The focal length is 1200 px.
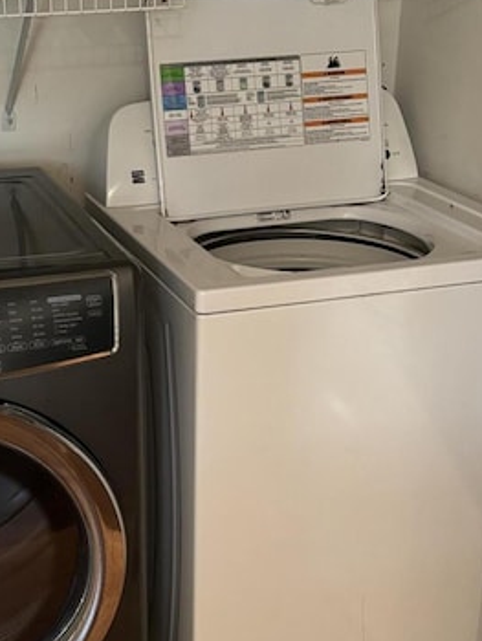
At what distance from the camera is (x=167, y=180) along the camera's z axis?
2.20 meters

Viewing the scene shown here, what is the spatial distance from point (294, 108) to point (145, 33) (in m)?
0.31

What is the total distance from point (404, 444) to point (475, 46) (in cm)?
78

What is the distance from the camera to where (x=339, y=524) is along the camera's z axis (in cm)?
198

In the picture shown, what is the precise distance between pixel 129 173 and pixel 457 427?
0.74 metres

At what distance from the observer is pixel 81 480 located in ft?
5.68

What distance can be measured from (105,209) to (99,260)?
520mm

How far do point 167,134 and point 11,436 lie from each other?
0.76m

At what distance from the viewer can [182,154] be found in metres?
2.22

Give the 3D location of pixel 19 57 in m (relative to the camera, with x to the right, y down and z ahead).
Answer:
(-0.41, -0.49, 2.20)

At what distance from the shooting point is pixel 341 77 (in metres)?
2.34

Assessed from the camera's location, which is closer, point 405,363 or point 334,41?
point 405,363

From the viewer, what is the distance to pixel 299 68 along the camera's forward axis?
2.30 m

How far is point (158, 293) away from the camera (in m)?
1.93

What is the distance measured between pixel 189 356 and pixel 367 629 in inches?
24.7

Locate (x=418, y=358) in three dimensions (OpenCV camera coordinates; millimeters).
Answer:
(279, 60, 1945)

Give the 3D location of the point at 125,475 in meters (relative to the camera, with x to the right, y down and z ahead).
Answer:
(-0.17, 0.23, 1.76)

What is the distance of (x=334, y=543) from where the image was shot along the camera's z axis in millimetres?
1992

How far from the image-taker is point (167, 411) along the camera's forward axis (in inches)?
76.2

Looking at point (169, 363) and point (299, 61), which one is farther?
point (299, 61)

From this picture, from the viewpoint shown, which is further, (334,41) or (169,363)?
(334,41)
